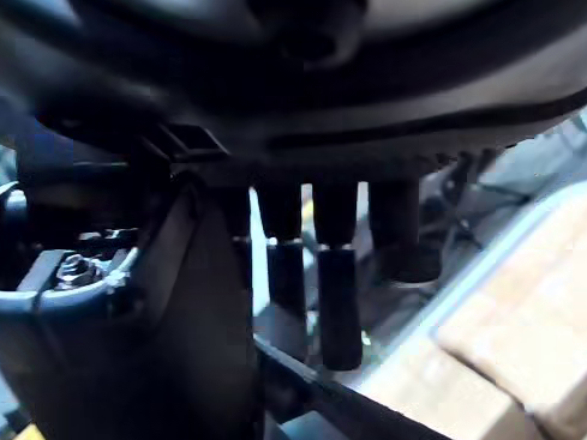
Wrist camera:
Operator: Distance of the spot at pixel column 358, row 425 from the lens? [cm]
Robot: about 6.5 centimetres
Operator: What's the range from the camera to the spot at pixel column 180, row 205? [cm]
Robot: about 6.0 centimetres
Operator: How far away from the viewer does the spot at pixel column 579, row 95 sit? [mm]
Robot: about 65 millimetres
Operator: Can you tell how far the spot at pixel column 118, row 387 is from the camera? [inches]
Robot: about 2.0 inches
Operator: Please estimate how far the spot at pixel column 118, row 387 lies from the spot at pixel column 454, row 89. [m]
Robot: about 0.067 metres
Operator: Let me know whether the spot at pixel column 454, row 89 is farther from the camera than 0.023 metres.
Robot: yes
